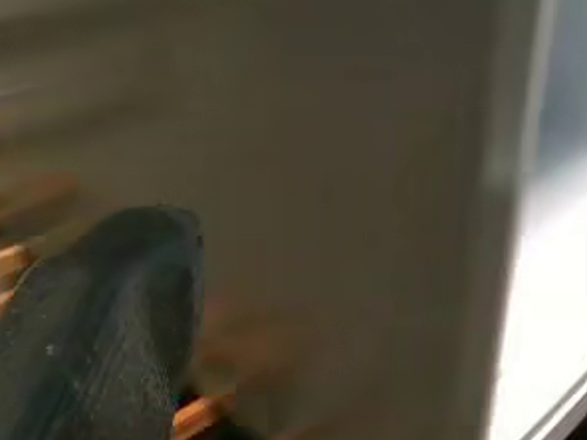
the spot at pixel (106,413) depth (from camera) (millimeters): 72
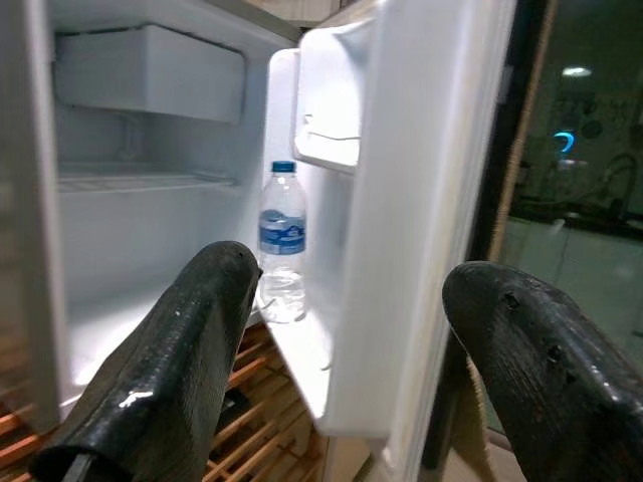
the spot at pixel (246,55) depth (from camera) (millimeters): 587
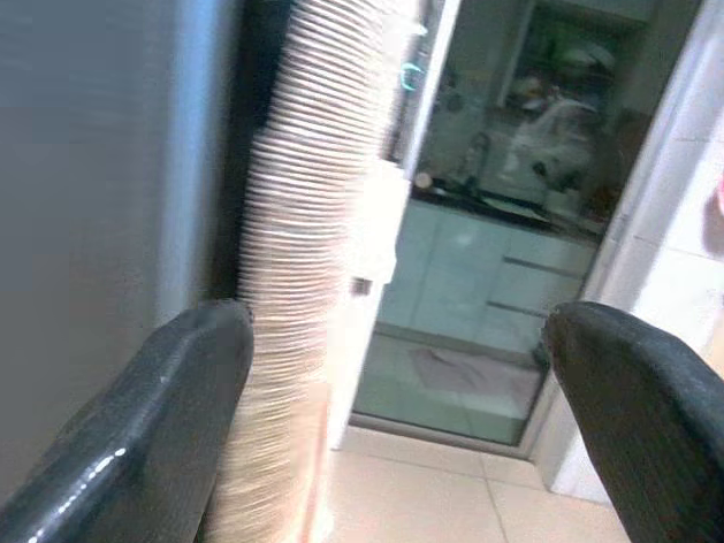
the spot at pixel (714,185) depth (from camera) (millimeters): 942
